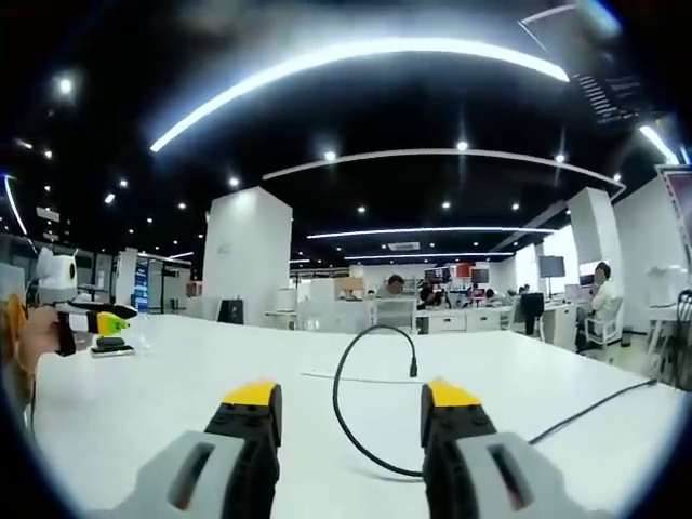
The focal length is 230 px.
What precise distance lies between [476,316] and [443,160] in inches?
88.38

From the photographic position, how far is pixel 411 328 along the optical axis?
7.273ft

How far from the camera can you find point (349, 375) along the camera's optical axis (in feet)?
1.553

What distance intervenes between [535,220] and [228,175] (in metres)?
6.508

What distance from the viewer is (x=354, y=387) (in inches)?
16.00

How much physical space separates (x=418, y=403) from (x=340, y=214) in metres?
4.655

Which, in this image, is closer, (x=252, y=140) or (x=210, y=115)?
(x=210, y=115)

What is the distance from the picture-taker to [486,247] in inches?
203.34

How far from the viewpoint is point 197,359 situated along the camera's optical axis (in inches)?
18.86

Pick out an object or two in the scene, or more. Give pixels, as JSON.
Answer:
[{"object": "black data cable", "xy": [338, 416]}, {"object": "white desk", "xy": [162, 378]}]

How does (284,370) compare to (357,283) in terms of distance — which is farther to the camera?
(357,283)

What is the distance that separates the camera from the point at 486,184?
10.585 ft

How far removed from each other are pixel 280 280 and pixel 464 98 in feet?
11.279

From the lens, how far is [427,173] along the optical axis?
3.229 metres

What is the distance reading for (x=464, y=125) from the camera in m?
2.024

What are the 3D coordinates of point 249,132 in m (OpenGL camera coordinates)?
(-1.214, 1.717, -2.186)

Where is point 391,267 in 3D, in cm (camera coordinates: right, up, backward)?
(98.8, 14.3, -524.0)
